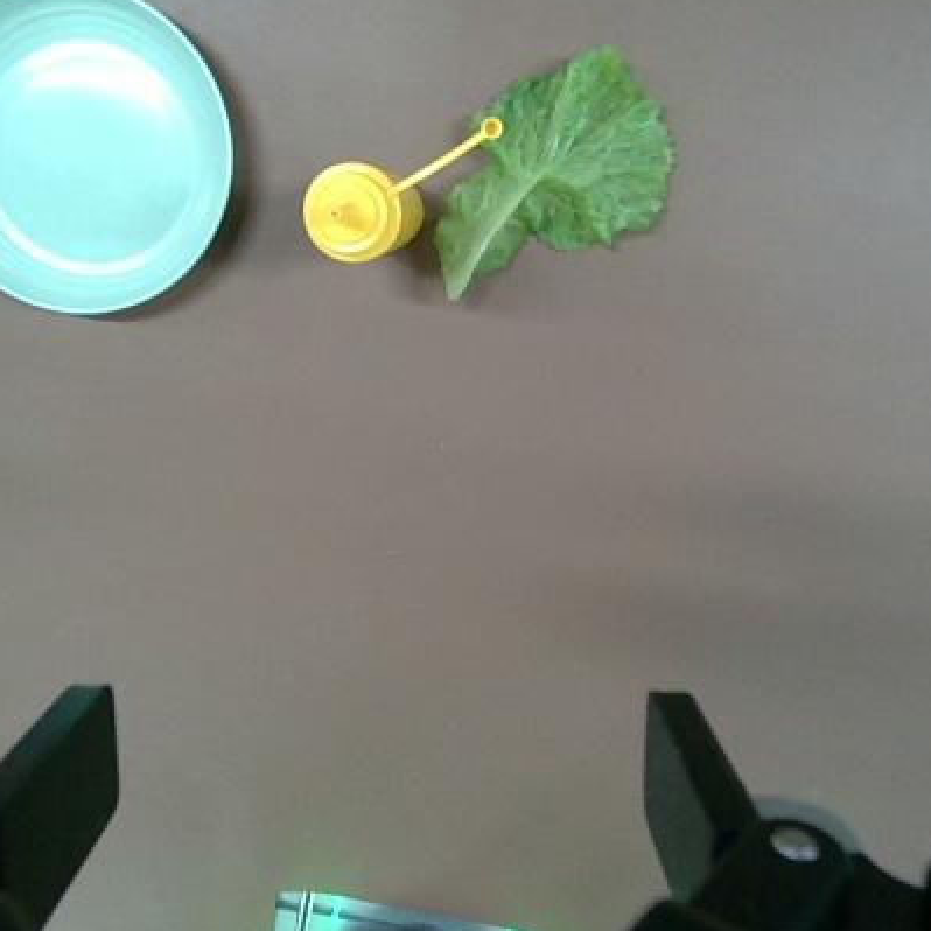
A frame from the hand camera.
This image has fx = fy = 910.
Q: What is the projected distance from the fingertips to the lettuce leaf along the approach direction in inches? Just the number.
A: 15.6
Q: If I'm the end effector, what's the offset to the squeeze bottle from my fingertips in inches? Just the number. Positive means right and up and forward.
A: [-1.2, 4.3, 10.8]
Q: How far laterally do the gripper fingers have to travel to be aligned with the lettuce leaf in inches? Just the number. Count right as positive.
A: 3.2
